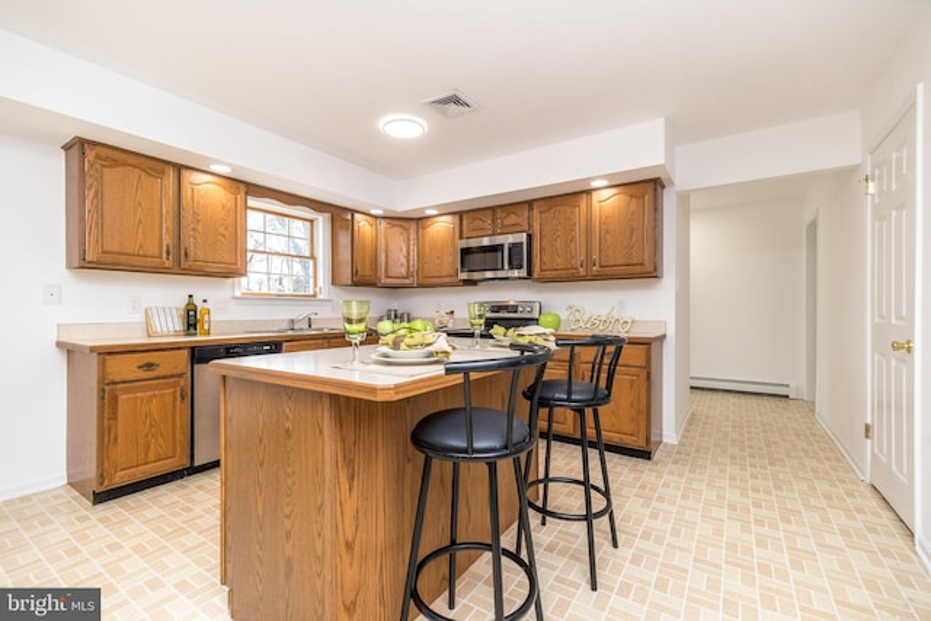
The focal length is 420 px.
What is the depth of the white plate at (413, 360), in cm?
140.5
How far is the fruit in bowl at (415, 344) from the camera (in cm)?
149.7
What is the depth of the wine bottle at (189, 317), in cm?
316.8
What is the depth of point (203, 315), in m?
3.232
